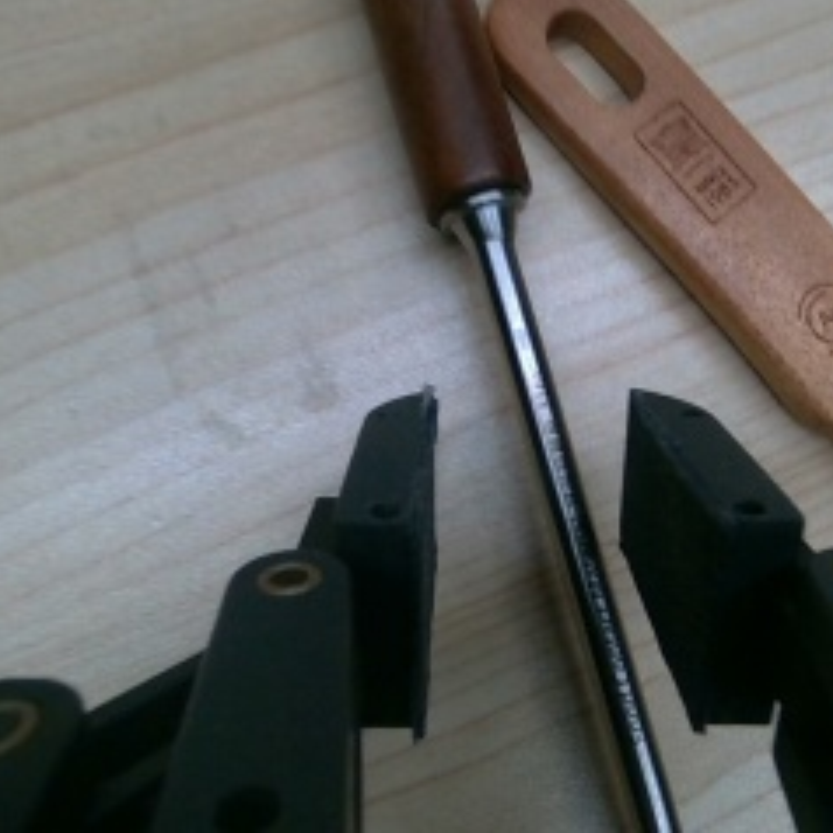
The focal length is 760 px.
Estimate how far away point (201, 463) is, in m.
0.12
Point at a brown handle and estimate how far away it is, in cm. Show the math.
Pixel: (439, 68)
Endpoints: (398, 111), (498, 81)
Size in pixels = √((498 - 398)² + (111 - 81)²) = 104 px
True size ≈ 1.6 cm
Distance = focal length · true size / size in pixels = 760 · 1.6 / 104 = 11.7 cm
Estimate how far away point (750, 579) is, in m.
0.07
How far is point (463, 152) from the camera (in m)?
0.11
